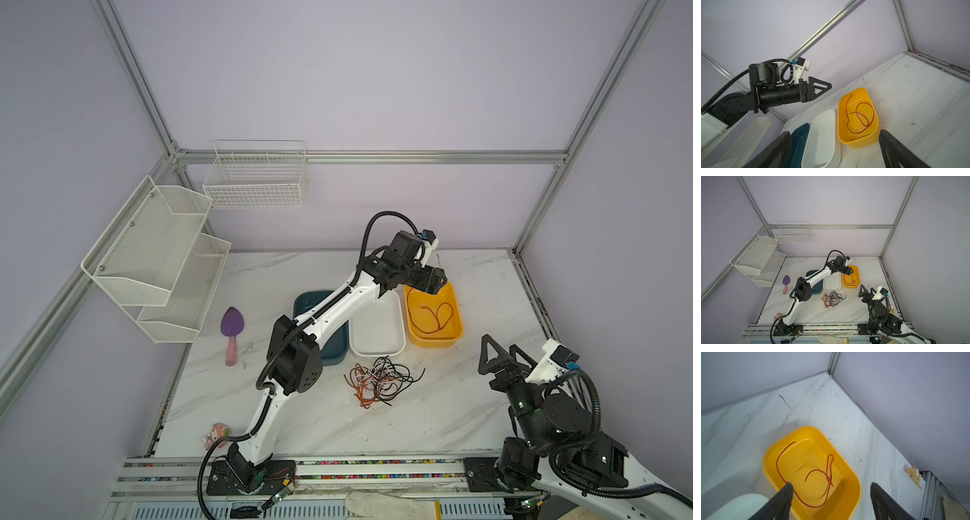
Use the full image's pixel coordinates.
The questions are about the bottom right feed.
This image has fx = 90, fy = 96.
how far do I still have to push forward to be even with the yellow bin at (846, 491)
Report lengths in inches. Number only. 5.0
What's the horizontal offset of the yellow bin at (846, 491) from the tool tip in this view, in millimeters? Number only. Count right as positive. 44
